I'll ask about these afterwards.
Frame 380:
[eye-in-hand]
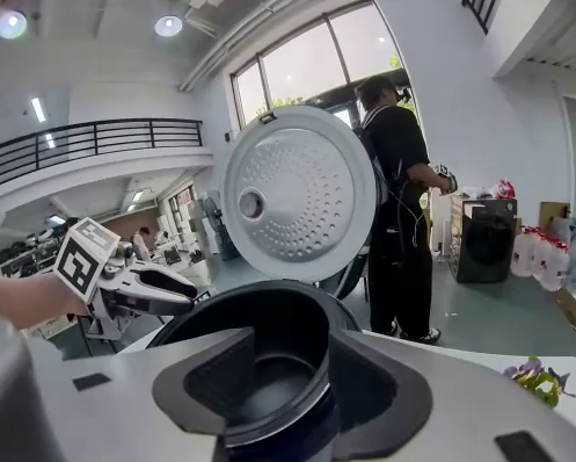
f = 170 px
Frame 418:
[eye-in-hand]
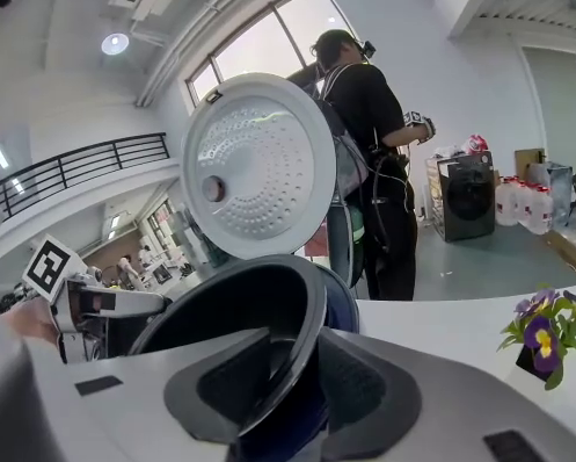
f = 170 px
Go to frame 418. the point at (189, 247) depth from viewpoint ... 14 ft
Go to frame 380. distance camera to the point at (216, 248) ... 15 ft
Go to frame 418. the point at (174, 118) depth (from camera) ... 12 ft
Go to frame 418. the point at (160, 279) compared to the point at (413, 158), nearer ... the point at (413, 158)
